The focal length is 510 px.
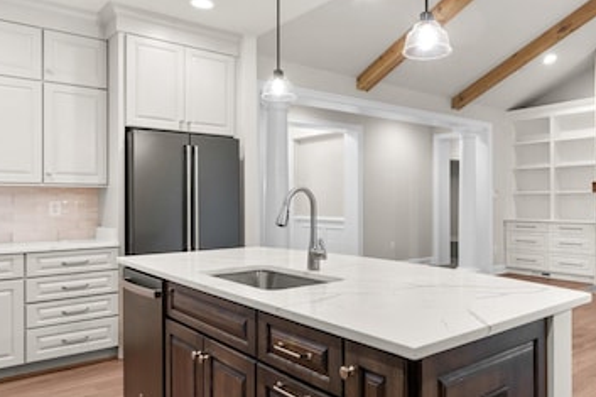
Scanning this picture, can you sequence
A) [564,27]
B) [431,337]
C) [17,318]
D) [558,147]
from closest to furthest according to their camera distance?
[431,337], [17,318], [564,27], [558,147]

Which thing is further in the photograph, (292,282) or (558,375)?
(292,282)

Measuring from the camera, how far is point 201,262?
267cm

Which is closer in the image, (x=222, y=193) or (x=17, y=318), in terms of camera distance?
(x=17, y=318)

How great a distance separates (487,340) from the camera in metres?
1.34

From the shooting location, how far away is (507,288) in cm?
176

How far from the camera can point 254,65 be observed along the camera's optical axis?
15.0 feet

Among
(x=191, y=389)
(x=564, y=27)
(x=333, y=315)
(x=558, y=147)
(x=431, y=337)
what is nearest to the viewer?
(x=431, y=337)

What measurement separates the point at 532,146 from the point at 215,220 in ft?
18.6

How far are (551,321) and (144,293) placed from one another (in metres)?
1.84

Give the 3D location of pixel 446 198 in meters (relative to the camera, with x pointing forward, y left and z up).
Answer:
(8.80, -2.67, 0.00)

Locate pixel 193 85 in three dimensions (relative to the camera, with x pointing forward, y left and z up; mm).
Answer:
(4281, 832, 927)

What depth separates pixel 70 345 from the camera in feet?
12.4

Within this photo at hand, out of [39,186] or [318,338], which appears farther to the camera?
[39,186]

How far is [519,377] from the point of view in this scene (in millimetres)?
1428

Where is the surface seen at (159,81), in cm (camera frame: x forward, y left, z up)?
(412, 106, 91)

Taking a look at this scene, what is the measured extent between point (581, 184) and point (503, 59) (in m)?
2.20

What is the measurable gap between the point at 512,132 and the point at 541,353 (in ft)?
22.8

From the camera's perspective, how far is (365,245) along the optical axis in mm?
7953

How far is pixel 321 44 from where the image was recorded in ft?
17.6

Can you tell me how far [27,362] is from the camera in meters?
3.65

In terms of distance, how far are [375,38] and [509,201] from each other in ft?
12.7

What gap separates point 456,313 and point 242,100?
11.2 feet
